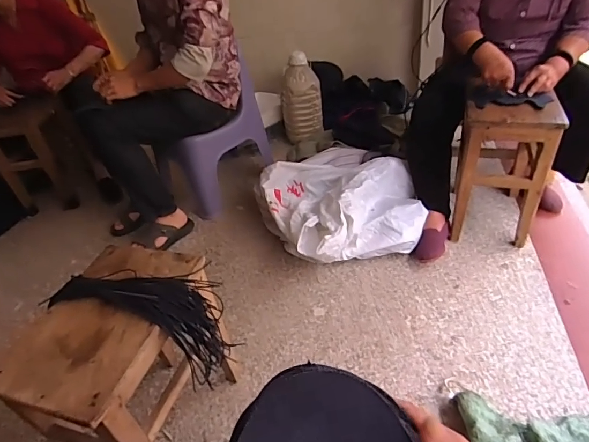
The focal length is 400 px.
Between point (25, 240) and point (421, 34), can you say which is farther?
point (421, 34)

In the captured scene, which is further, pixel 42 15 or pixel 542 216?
pixel 42 15

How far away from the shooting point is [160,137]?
4.694 ft

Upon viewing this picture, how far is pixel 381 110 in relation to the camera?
6.613 feet

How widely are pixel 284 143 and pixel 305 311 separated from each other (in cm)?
110.8

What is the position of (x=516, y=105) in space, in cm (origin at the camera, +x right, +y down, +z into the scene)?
(61.2, -31.7, 110.7)

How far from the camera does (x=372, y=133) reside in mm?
1953

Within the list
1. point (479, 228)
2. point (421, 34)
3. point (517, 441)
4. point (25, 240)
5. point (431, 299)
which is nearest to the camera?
point (517, 441)

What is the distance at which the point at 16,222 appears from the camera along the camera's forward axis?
167.3 cm

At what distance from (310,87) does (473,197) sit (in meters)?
0.847

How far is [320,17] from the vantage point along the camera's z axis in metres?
2.324

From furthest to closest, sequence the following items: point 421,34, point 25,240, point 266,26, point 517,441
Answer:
point 266,26 → point 421,34 → point 25,240 → point 517,441

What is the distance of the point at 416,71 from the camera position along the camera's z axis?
2.094m

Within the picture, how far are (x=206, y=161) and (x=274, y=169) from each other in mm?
256

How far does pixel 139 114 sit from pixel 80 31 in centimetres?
80.3

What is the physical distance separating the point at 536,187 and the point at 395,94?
3.566 ft

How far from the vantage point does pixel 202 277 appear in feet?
2.570

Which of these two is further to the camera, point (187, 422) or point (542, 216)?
point (542, 216)

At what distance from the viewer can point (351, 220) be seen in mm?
1189

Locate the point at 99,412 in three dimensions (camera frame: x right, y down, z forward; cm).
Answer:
(-27.0, 26.6, 55.7)

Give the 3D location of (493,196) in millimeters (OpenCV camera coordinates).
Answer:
(754, -95, 1523)

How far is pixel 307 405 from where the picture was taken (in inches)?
12.41

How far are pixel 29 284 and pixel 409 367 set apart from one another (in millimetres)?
1259
